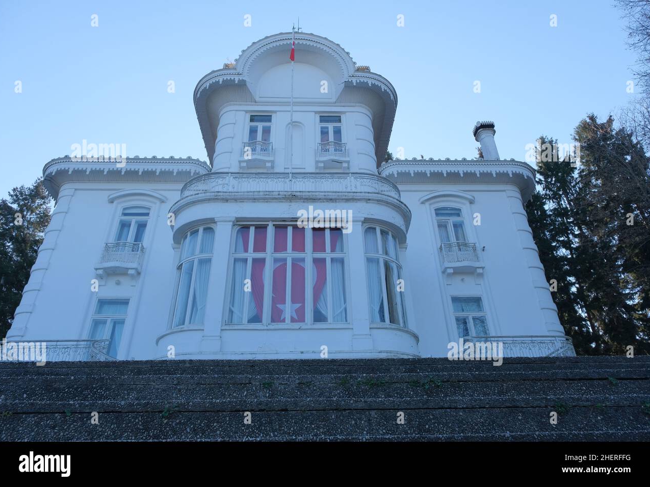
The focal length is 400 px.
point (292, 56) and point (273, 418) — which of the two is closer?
point (273, 418)

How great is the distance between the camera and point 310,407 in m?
5.24

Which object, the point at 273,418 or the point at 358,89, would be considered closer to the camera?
the point at 273,418

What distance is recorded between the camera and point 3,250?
26450 mm

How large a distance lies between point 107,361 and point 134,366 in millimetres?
674

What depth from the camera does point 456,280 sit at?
52.2 feet

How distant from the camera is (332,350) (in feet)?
33.6

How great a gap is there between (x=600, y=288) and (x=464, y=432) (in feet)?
70.1

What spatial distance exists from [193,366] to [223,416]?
2312mm

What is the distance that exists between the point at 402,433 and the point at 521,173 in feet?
53.6

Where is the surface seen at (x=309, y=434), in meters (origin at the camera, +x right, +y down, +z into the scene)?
(-0.19, 2.23, 4.66)

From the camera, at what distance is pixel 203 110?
18291 millimetres

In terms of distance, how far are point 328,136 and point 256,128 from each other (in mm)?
3148

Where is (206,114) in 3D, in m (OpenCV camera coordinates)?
(-5.52, -5.98, 18.56)

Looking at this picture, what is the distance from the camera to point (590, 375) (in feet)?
21.0

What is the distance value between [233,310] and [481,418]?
7.27 meters

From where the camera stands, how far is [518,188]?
18.5 m

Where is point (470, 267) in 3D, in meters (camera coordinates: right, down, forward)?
(5.74, 0.93, 15.77)

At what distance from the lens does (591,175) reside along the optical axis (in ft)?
74.8

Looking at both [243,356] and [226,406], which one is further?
[243,356]

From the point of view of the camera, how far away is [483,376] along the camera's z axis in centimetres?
633

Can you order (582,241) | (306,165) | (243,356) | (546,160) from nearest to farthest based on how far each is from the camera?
(243,356) → (306,165) → (582,241) → (546,160)

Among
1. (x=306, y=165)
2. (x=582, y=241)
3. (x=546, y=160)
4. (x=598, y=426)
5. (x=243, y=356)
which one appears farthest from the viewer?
(x=546, y=160)
